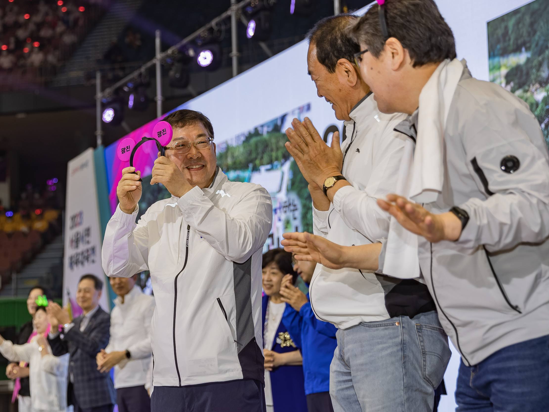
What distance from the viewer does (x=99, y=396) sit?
189 inches

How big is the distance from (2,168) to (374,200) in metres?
18.5

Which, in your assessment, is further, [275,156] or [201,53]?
[201,53]

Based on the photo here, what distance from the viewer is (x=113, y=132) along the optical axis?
15.0 m

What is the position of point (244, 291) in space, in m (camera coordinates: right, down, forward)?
(-0.11, 0.31, 2.10)

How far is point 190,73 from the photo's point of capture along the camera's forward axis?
39.6 feet

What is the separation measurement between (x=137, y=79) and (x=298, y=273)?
5.22m

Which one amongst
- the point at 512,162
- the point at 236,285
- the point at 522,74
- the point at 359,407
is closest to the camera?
the point at 512,162

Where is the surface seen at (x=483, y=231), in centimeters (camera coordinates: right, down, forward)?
(40, 5, 111)

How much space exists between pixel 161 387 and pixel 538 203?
1465 millimetres

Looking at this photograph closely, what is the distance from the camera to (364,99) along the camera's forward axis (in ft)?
5.76

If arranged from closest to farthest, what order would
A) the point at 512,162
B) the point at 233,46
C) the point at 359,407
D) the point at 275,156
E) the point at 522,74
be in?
the point at 512,162 < the point at 359,407 < the point at 522,74 < the point at 275,156 < the point at 233,46

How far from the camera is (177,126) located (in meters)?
2.37

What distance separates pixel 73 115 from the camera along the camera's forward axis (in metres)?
14.5

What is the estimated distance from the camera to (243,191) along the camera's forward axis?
90.2 inches

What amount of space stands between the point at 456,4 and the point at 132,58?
39.5 ft

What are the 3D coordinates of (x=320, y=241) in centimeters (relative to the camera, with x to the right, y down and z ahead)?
(11, 9, 144)

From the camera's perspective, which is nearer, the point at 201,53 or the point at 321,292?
the point at 321,292

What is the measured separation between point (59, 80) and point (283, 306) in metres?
12.0

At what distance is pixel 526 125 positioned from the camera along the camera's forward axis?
1213 mm

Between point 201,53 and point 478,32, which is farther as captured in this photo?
point 201,53

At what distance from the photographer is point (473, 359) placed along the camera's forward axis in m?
1.26

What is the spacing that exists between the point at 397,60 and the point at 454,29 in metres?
2.57
